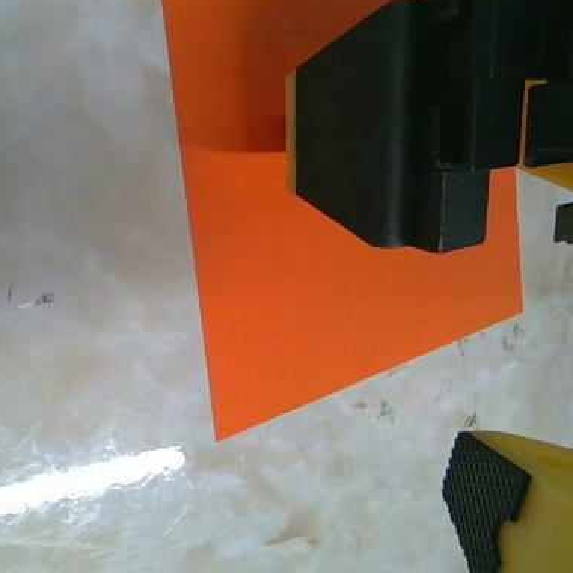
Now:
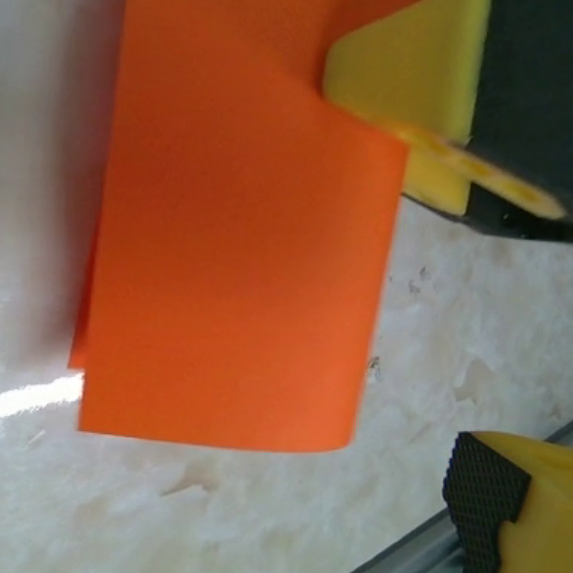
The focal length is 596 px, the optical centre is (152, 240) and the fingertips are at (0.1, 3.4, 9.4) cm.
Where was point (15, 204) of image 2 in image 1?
[135, 258]
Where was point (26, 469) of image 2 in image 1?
[142, 507]
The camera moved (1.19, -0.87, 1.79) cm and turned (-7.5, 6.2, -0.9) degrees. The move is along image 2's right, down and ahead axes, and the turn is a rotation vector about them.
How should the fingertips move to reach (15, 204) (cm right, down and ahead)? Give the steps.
In image 1: (135, 258)
Lens distortion: small
With the camera's turn undone = (135, 258) rotated by (7.5, -6.2, 0.9) degrees = (70, 179)
Shift in x = 70 - 15 = 55 px
Pixels from centre = 70 - 152 = -82 px
Depth = (focal length × move right - pixels from centre × move ahead) / shift = (596 × 1.19 - (-82) × 1.79) / 55 = (709.24 - (-146.78)) / 55 = 856.02 / 55 = 15.6 cm
Right of the camera = (x - centre x) × depth / focal length = (15 - 152) × 15.6 / 596 = -3.6 cm
Down from the camera = (y - centre y) × depth / focal length = (204 - 240) × 15.6 / 596 = -0.9 cm
From the fingertips = (right, down, depth) - fingertips = (-3.6, -0.9, 15.6) - (0.1, 3.4, 9.4) = (-3.7, -4.3, 6.2) cm
If I closed now, would that point be between the fingertips? no
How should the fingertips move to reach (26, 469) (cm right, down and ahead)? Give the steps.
In image 1: (142, 507)
Lens distortion: small
With the camera's turn undone = (142, 507) rotated by (7.5, -6.2, 0.9) degrees = (76, 419)
Shift in x = 76 - 26 = 50 px
Pixels from centre = 76 - 152 = -76 px
Depth = (focal length × move right - pixels from centre × move ahead) / shift = (596 × 1.19 - (-76) × 1.79) / 50 = (709.24 - (-136.04)) / 50 = 845.28 / 50 = 16.9 cm
Right of the camera = (x - centre x) × depth / focal length = (26 - 152) × 16.9 / 596 = -3.6 cm
Down from the camera = (y - centre y) × depth / focal length = (469 - 240) × 16.9 / 596 = 6.5 cm
From the fingertips = (right, down, depth) - fingertips = (-3.6, 6.5, 16.9) - (0.1, 3.4, 9.4) = (-3.7, 3.1, 7.5) cm
If I closed now, would that point be between the fingertips? no
